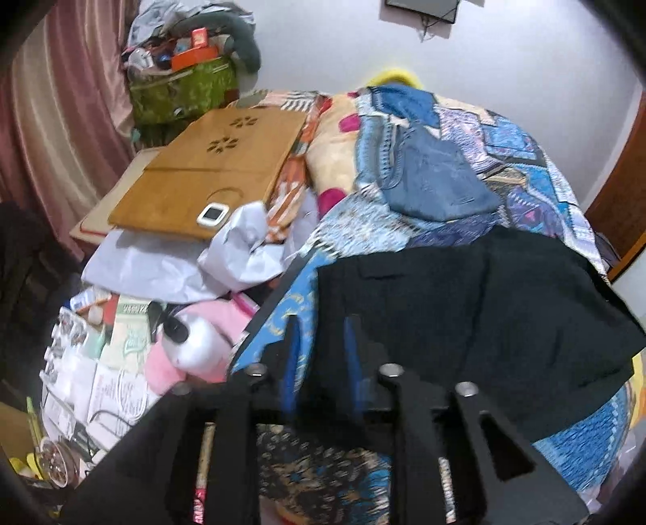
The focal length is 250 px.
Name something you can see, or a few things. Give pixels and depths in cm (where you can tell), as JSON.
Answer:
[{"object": "wooden lap desk", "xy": [210, 178], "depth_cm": 42.2}, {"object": "patterned bedspread", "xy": [525, 170]}, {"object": "pink plush toy", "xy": [194, 347], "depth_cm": 22.7}]

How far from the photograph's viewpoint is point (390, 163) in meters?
0.485

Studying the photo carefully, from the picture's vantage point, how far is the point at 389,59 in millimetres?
1052

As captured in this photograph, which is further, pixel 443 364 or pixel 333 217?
pixel 333 217

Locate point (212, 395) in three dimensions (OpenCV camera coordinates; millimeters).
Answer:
(-37, 45, 69)

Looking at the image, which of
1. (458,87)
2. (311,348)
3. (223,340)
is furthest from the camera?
(458,87)

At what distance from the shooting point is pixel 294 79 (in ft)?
4.042

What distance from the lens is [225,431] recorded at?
0.051 m

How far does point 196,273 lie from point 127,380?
23.2 centimetres

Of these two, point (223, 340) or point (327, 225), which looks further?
point (327, 225)

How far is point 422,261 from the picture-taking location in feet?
0.820

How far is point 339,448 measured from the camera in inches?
5.59

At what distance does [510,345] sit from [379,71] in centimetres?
154.4

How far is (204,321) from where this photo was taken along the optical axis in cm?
25.4

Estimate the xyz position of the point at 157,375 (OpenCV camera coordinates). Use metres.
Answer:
(-0.244, 0.168, 0.275)

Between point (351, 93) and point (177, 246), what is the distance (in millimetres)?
761

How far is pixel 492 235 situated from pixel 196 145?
0.622m

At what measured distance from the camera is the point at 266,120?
0.588m
